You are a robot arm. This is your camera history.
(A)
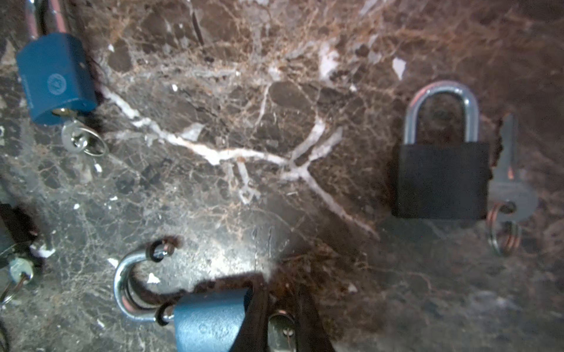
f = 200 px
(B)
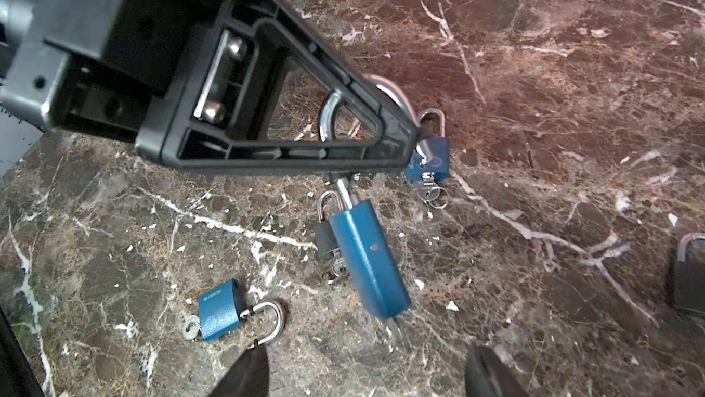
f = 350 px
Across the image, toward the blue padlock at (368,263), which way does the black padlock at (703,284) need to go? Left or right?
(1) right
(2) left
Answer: (2)
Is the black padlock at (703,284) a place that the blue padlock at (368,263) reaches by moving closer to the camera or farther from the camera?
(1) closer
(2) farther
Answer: (2)
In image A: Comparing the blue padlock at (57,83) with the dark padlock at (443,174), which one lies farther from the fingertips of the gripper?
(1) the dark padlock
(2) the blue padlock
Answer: (2)
